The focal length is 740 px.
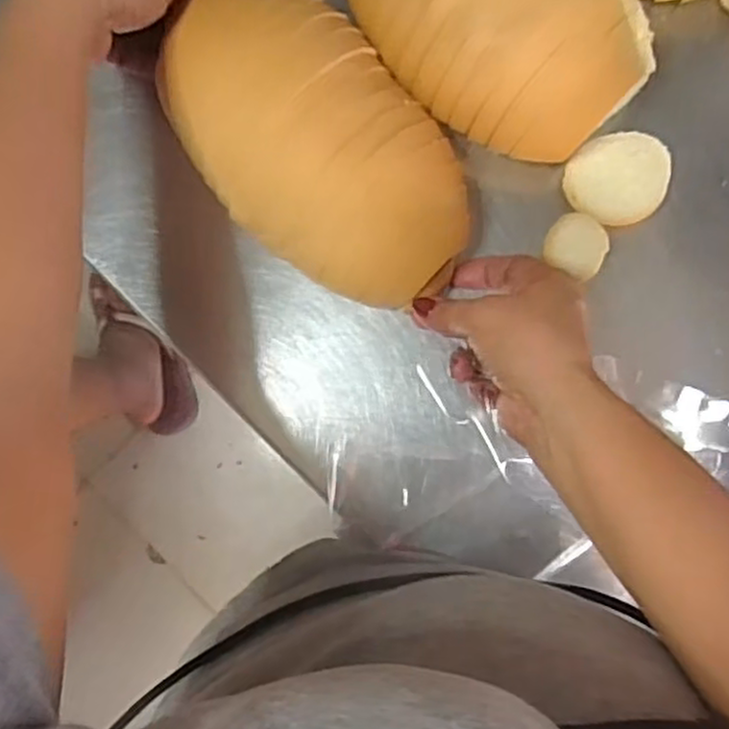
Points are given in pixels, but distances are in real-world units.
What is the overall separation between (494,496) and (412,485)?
0.169 feet

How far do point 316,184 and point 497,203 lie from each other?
0.405 feet

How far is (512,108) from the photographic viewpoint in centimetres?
40.6

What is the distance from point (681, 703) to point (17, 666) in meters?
0.226

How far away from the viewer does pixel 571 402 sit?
0.326 m

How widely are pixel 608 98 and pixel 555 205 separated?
0.066 meters

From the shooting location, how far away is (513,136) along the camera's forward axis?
16.48 inches

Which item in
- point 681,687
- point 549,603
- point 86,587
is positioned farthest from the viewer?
point 86,587

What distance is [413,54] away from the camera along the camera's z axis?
0.410m

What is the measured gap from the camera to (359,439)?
45.7 cm

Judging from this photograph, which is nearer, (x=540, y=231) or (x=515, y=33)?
(x=515, y=33)

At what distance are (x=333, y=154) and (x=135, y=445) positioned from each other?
2.928 ft

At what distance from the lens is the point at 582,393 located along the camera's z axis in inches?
12.81

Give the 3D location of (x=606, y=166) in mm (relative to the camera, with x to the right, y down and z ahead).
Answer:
(138, -112, 439)

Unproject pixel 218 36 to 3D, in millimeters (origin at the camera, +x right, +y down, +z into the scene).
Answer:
(-74, -165, 393)

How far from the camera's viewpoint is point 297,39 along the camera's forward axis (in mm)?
391

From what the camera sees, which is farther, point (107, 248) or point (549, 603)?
point (107, 248)

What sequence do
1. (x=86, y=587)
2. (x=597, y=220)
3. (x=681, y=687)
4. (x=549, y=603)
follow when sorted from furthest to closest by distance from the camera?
(x=86, y=587)
(x=597, y=220)
(x=549, y=603)
(x=681, y=687)

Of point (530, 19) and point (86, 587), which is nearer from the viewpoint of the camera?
point (530, 19)

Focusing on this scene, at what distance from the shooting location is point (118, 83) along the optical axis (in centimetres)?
46.4

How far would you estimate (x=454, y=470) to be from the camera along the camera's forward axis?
1.477 feet

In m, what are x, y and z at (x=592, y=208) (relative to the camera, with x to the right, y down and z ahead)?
(0.131, -0.088, 0.438)

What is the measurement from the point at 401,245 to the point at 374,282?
0.025 meters
